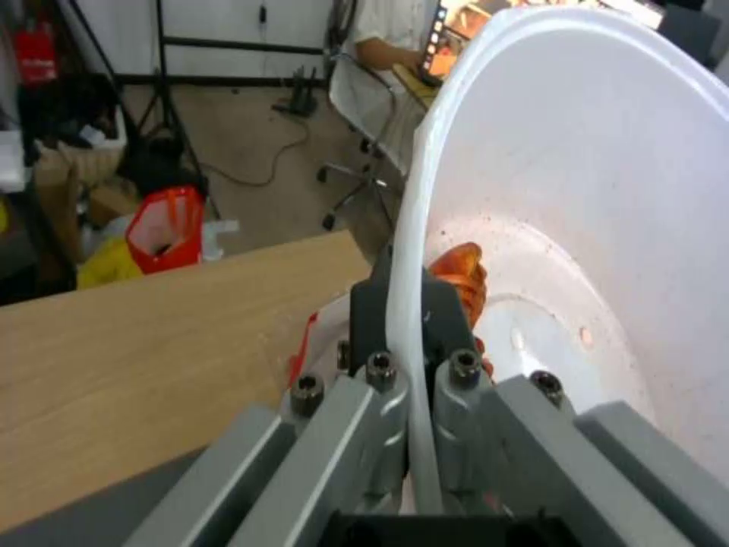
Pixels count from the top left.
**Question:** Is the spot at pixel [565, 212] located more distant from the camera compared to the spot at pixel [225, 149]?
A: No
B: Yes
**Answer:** A

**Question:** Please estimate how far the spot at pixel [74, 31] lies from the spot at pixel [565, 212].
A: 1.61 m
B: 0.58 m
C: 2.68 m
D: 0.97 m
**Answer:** C

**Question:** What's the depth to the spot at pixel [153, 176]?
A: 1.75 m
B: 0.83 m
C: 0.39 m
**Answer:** A

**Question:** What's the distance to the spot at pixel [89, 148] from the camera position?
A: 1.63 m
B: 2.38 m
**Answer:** A

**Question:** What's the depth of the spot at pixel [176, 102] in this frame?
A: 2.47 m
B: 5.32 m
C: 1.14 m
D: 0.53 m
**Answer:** A

